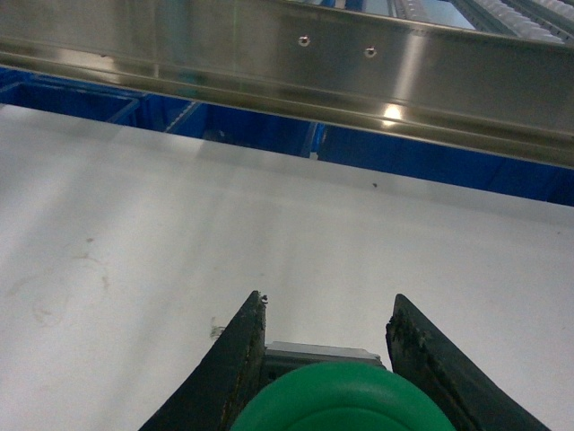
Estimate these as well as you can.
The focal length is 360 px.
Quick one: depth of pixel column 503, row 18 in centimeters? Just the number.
53.7
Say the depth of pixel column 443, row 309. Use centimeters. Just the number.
32.0
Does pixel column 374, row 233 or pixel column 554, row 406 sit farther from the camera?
pixel column 374, row 233
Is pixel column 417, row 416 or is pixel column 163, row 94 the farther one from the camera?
pixel column 163, row 94
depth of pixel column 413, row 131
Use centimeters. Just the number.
33.8
